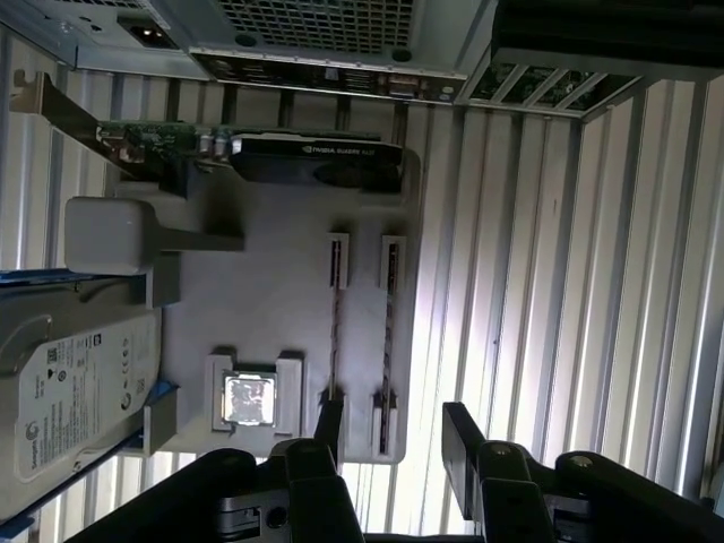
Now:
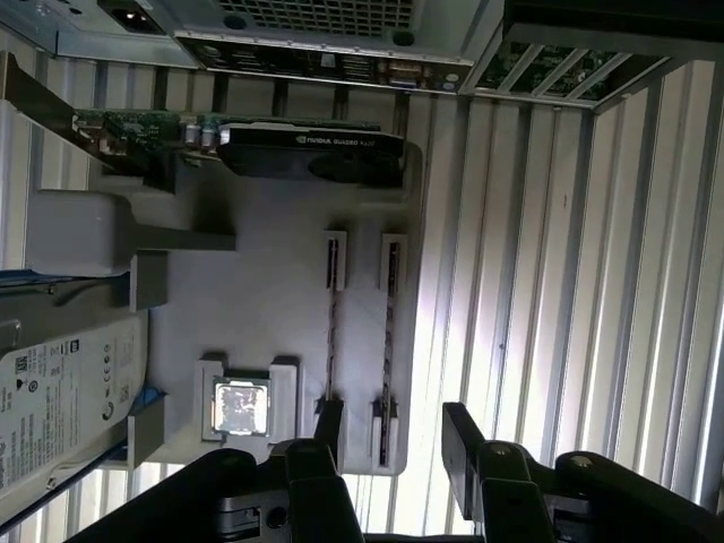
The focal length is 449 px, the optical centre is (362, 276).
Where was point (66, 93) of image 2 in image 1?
[84, 102]
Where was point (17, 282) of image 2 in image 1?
[48, 280]
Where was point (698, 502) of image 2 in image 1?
[682, 494]
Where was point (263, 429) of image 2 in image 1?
[270, 419]
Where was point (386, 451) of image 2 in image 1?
[386, 440]
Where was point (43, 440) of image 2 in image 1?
[70, 426]
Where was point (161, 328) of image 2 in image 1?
[173, 324]
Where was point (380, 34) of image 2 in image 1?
[380, 51]
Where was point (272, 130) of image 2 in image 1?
[280, 140]
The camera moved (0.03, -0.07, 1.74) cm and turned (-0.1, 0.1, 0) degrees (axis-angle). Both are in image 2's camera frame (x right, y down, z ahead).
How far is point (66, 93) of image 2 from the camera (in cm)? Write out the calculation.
Same point in image 1: (84, 102)
Lens distortion: small
Corrected for the turn = (84, 102) rotated by (0.1, -0.1, 0) degrees = (83, 101)
Parallax in x = 83 − 66 = 17 px
Pixels from centre = 83 − 362 = -279 px
Depth = (focal length × move right − pixels from centre × move ahead) ÷ parallax = (449 × 0.03 − (-279) × 1.74) ÷ 17 = (13.47 − (-485.46)) ÷ 17 = 498.93 ÷ 17 = 29.3 cm
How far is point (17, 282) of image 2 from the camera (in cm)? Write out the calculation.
Same point in image 1: (48, 280)
Lens distortion: small
Corrected for the turn = (48, 280) rotated by (0.1, -0.1, 0) degrees = (47, 279)
Parallax in x = 47 − 17 = 30 px
Pixels from centre = 47 − 362 = -315 px
Depth = (focal length × move right − pixels from centre × move ahead) ÷ parallax = (449 × 0.03 − (-315) × 1.74) ÷ 30 = (13.47 − (-548.1)) ÷ 30 = 561.57 ÷ 30 = 18.7 cm
